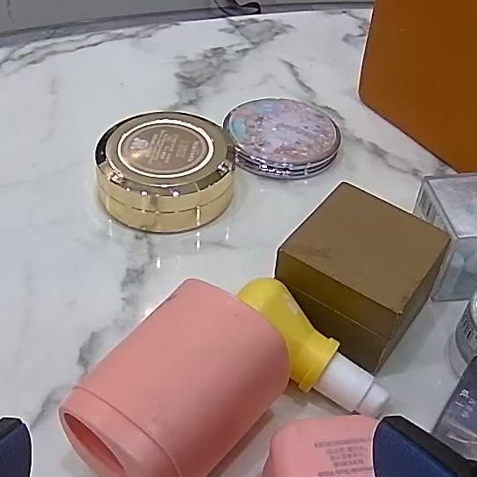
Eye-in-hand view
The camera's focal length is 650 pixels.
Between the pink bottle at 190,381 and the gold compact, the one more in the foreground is the pink bottle.
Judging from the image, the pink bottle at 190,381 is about 3.2 inches long.
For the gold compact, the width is 2.8 inches.
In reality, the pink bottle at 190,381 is 2.1 inches wide.
